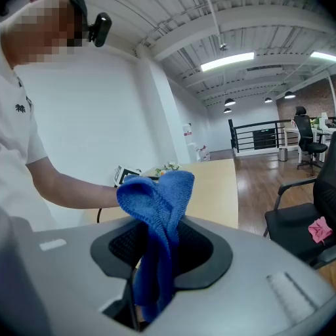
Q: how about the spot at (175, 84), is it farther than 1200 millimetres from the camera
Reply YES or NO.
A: YES
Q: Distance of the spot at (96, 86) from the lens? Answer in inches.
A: roughly 29.0 inches
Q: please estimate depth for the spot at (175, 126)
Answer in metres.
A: roughly 1.555 metres
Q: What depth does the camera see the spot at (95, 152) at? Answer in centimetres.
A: roughly 79.0 centimetres
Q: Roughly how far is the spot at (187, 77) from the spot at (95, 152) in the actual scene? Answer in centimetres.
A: roughly 362.9 centimetres
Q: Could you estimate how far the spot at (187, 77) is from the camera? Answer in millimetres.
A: roughly 2580 millimetres
